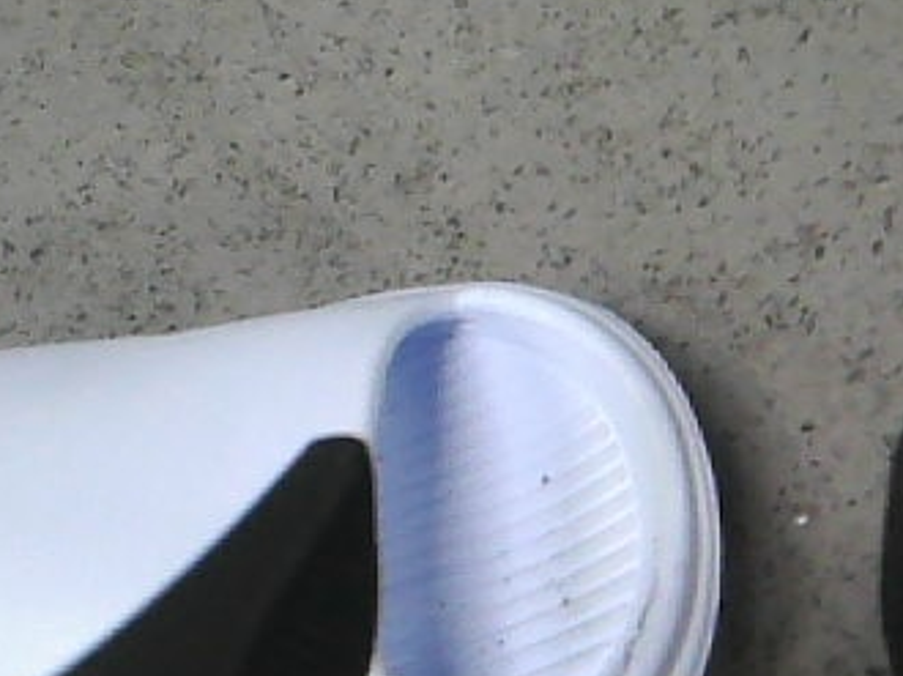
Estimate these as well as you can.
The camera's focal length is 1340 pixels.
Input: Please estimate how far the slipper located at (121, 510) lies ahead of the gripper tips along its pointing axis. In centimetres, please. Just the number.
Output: 7.5
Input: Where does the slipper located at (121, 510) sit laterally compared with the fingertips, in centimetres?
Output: 7.8 left
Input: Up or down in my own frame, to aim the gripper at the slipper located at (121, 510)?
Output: down
